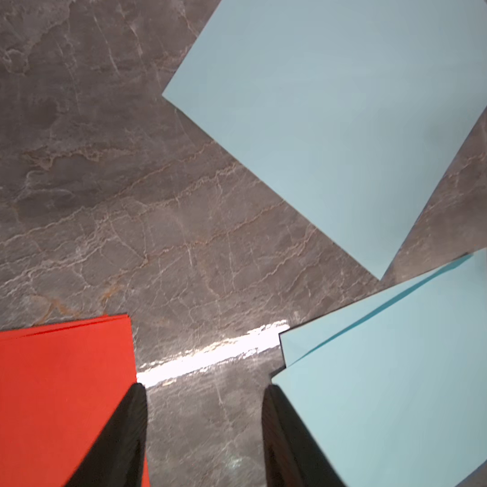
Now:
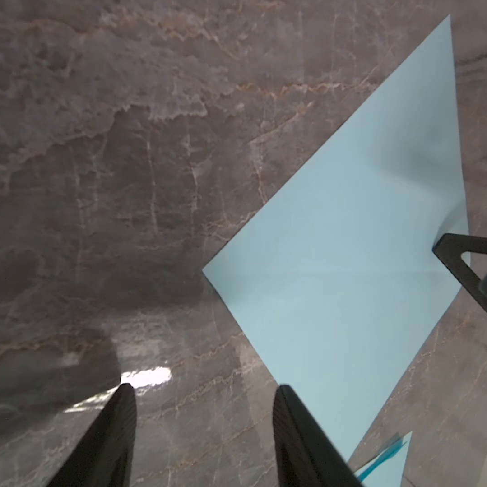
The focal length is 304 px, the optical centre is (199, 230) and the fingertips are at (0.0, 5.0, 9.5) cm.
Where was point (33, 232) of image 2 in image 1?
[47, 86]
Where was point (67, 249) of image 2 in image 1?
[69, 94]
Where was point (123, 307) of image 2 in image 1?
[114, 127]
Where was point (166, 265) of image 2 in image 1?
[134, 95]
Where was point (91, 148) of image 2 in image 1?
[62, 30]
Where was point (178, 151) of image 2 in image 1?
[116, 17]
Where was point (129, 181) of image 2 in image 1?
[91, 44]
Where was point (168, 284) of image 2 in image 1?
[139, 108]
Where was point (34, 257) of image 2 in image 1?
[53, 101]
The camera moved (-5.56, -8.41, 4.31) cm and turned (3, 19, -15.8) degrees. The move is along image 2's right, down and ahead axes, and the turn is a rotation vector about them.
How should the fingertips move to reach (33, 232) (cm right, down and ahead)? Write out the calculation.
Same point in image 1: (47, 86)
Lens distortion: small
Corrected for the turn = (47, 86) rotated by (-3, -19, 15.8) degrees = (-42, 16)
Disparity in y = 16 − 232 = -216 px
Pixels from centre = 16 − 230 = -214 px
Depth = (focal length × move down − pixels from centre × move ahead) / disparity = (304 × (-8.41) − (-214) × 4.31) / (-216) = (-2556.64 − (-922.34)) / (-216) = -1634.3 / (-216) = 7.6 cm
Right of the camera = (x − centre x) × depth / focal length = (33 − 199) × 7.6 / 304 = -4.1 cm
Down from the camera = (y − centre y) × depth / focal length = (232 − 230) × 7.6 / 304 = 0.0 cm
Offset = (right, down, depth) − fingertips = (-4.1, 0.0, 7.6) − (0.0, 5.0, 9.5) = (-4.1, -5.0, -1.9) cm
Between the fingers? no
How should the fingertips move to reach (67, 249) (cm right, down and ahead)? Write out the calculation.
Same point in image 1: (69, 94)
Lens distortion: small
Corrected for the turn = (69, 94) rotated by (-3, -19, 15.8) degrees = (-15, 37)
Disparity in y = 37 − 249 = -212 px
Pixels from centre = 37 − 230 = -193 px
Depth = (focal length × move down − pixels from centre × move ahead) / disparity = (304 × (-8.41) − (-193) × 4.31) / (-212) = (-2556.64 − (-831.83)) / (-212) = -1724.81 / (-212) = 8.1 cm
Right of the camera = (x − centre x) × depth / focal length = (67 − 199) × 8.1 / 304 = -3.5 cm
Down from the camera = (y − centre y) × depth / focal length = (249 − 230) × 8.1 / 304 = 0.5 cm
Offset = (right, down, depth) − fingertips = (-3.5, 0.5, 8.1) − (0.0, 5.0, 9.5) = (-3.5, -4.5, -1.4) cm
Between the fingers? no
